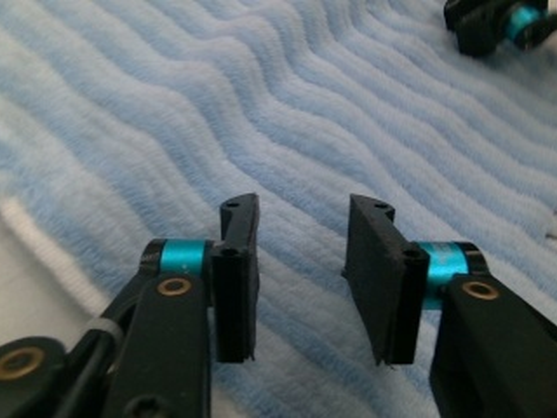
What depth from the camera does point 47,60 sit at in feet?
0.456

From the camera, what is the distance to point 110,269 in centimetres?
10.3

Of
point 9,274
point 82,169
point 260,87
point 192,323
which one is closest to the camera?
point 192,323

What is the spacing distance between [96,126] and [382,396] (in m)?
0.123

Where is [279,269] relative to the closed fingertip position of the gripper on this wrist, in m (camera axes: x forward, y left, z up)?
(0.001, 0.006, -0.011)

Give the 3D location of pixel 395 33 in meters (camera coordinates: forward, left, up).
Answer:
(0.198, -0.061, 0.091)

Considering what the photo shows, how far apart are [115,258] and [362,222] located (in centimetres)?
6.8

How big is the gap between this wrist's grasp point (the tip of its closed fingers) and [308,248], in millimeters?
9

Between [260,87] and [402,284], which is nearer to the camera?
[402,284]

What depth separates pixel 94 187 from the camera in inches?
4.53

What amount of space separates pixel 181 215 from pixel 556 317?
11.5 centimetres

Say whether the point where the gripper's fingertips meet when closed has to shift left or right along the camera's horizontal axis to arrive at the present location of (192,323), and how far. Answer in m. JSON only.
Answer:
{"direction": "left", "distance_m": 0.019}

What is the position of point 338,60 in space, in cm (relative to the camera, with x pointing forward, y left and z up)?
(17.8, -2.8, 7.0)

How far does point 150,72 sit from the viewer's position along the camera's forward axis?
0.480ft

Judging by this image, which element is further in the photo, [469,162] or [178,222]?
[469,162]

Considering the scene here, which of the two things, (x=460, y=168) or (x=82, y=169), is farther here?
(x=460, y=168)

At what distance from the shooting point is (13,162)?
0.372 ft

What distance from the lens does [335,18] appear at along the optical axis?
0.615ft

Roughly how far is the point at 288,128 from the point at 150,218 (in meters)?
0.064

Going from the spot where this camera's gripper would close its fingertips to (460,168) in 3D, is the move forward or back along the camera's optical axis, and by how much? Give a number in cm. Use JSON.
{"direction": "forward", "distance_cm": 4.1}

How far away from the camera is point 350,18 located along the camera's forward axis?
19.5cm

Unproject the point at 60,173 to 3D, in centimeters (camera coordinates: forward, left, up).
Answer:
(11.5, 6.8, 1.1)

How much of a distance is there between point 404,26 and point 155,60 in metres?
0.133

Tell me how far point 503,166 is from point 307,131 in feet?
0.282

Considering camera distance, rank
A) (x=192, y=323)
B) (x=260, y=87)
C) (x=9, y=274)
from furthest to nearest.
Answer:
(x=260, y=87), (x=9, y=274), (x=192, y=323)

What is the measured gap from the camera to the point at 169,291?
0.216ft

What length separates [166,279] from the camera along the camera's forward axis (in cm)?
6.9
